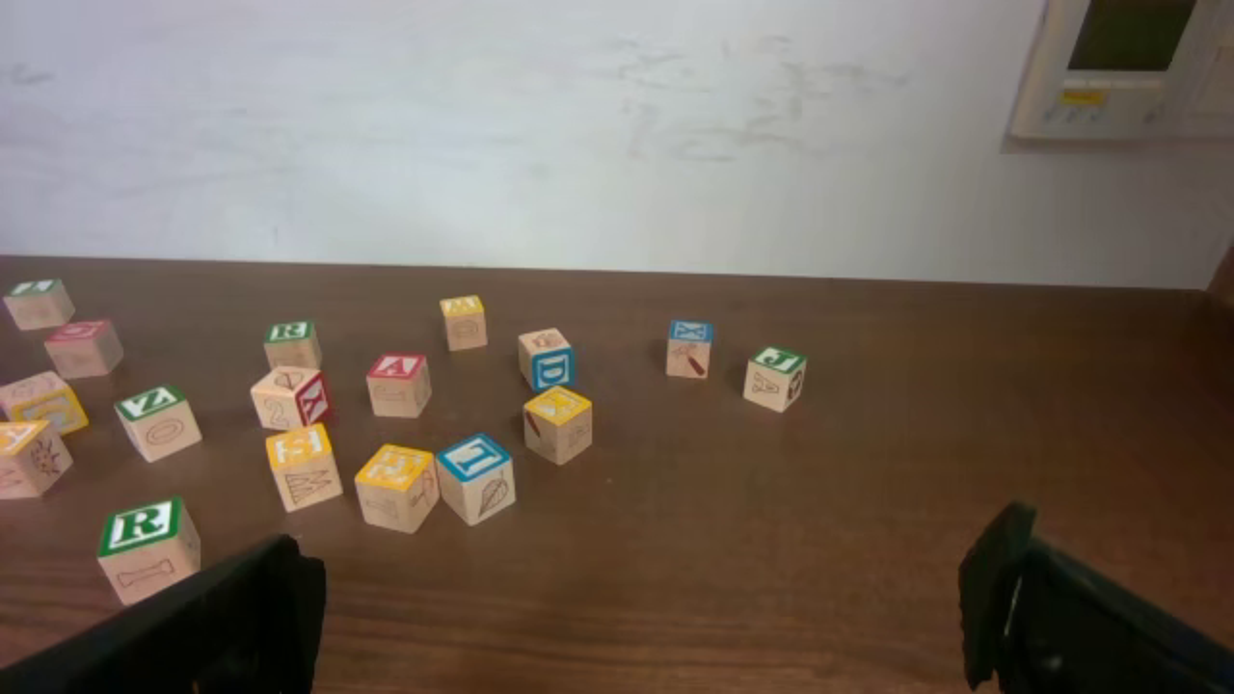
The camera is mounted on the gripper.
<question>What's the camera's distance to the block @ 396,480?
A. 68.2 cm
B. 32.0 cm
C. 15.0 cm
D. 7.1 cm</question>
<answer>B. 32.0 cm</answer>
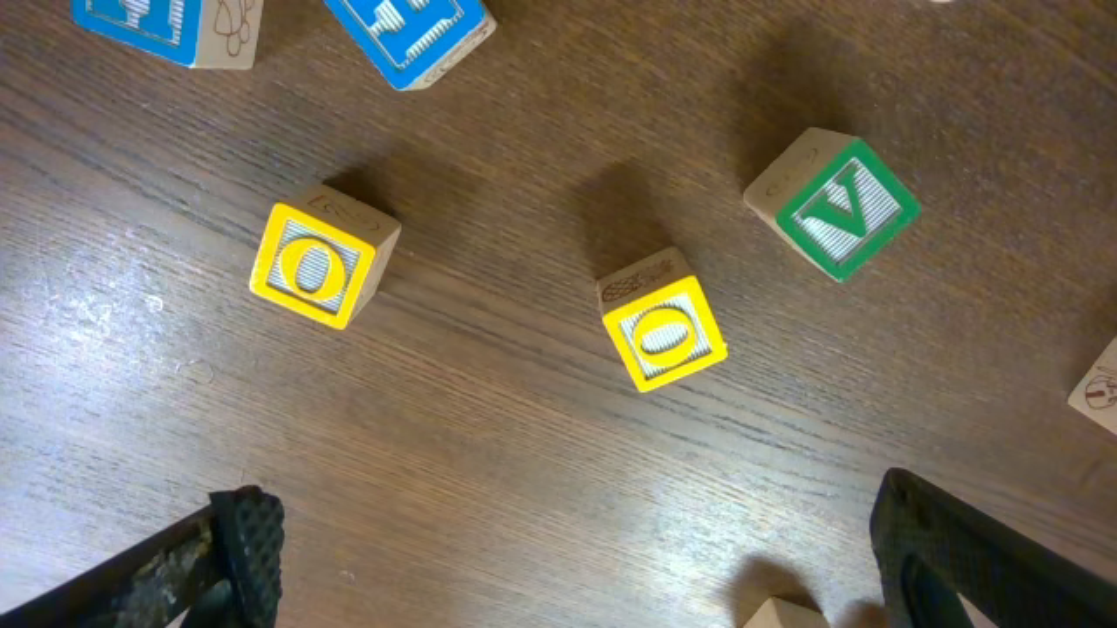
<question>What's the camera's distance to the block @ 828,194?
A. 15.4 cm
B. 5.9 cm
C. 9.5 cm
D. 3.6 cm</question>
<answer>A. 15.4 cm</answer>
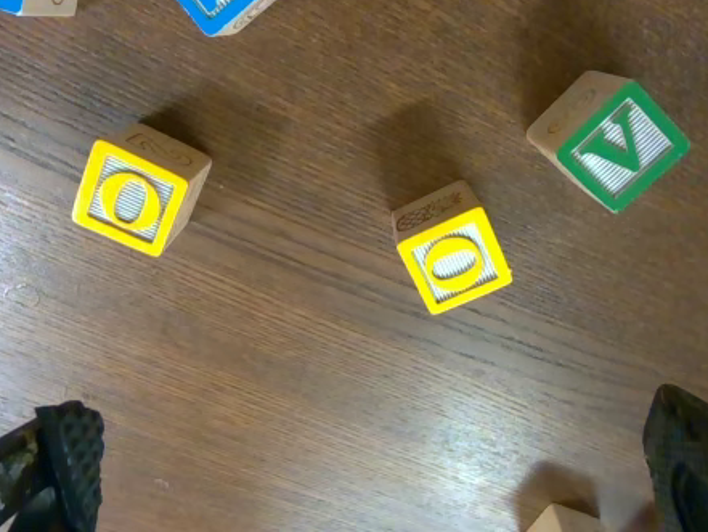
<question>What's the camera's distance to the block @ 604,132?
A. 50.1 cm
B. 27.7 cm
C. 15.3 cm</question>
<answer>C. 15.3 cm</answer>
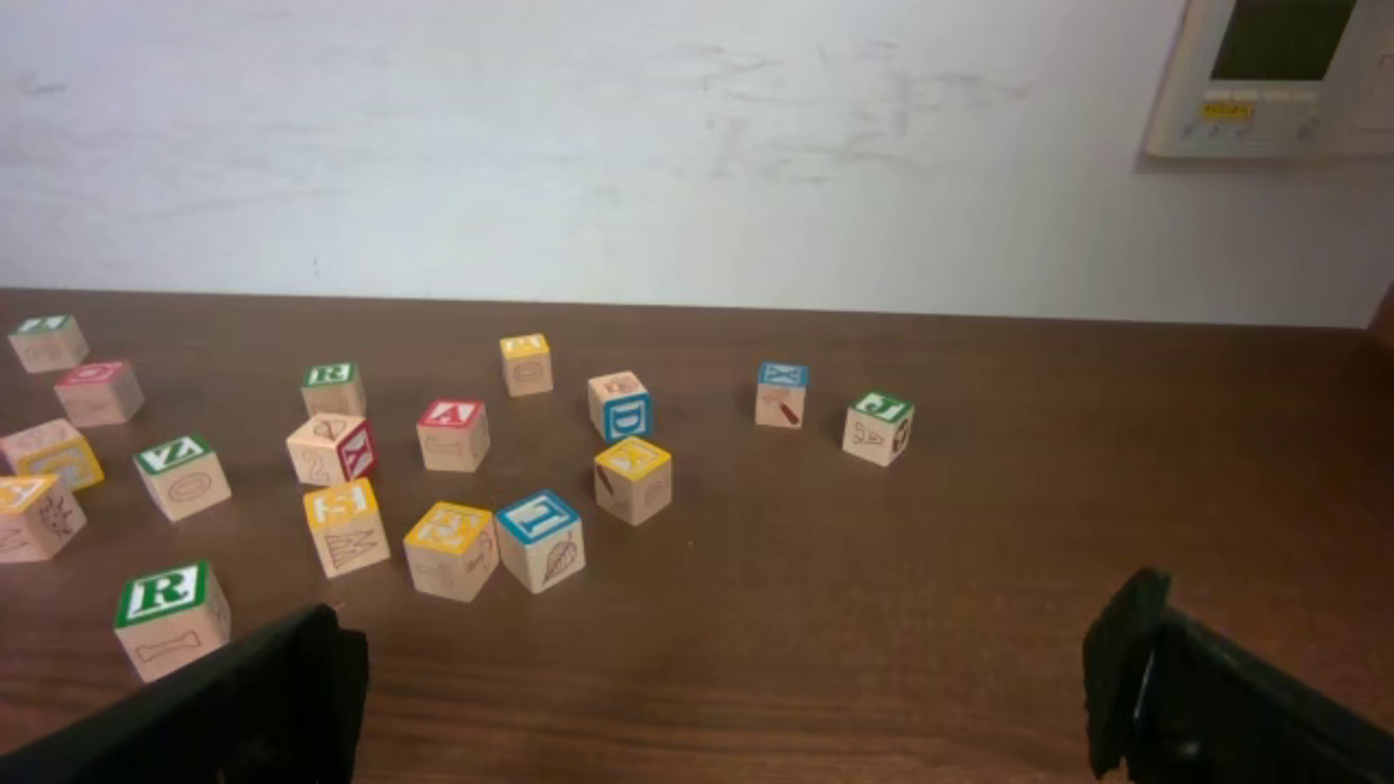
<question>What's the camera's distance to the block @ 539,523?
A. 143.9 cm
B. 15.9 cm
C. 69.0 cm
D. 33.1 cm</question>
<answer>D. 33.1 cm</answer>
